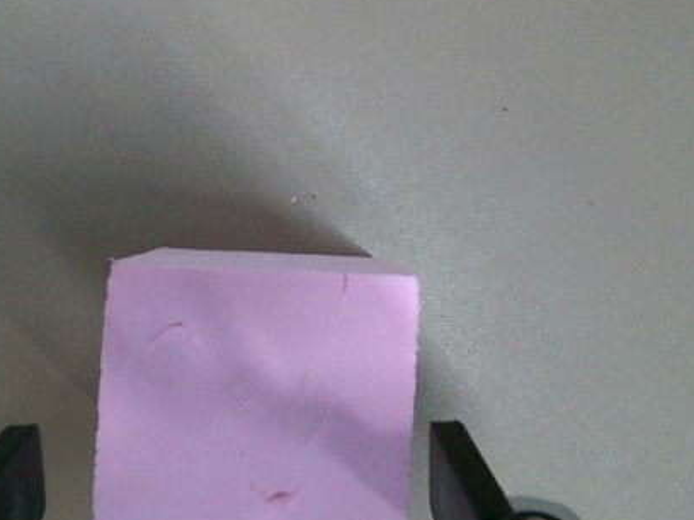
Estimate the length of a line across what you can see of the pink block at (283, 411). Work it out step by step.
Physical span ≈ 6.3 cm
Edge pixels: (99, 403), (412, 417)
Span in pixels = √((412 - 99)² + (417 - 403)²) = 313 px
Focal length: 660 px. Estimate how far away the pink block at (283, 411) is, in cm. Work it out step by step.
Depth = focal length × physical span / span in pixels = 660 × 6.3 / 313 = 13.3 cm
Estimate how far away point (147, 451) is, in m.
0.130
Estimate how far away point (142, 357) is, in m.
0.131
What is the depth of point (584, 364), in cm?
18.9
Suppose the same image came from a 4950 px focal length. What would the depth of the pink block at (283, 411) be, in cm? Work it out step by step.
Depth = focal length × physical span / span in pixels = 4950 × 6.3 / 313 = 99.6 cm
